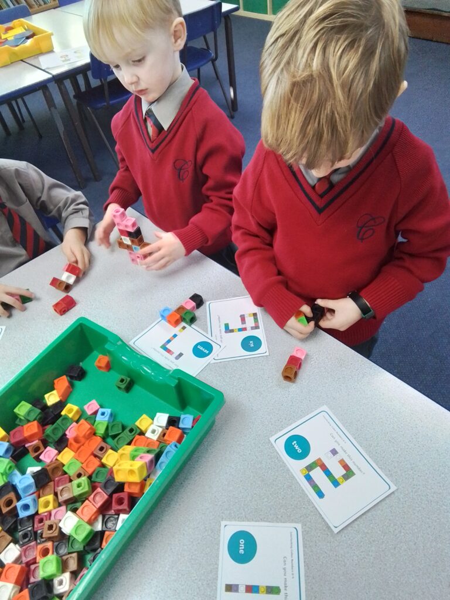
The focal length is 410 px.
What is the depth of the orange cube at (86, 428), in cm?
76.9
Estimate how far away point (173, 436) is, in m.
0.731
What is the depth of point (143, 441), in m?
0.737
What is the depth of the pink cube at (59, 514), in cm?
67.9
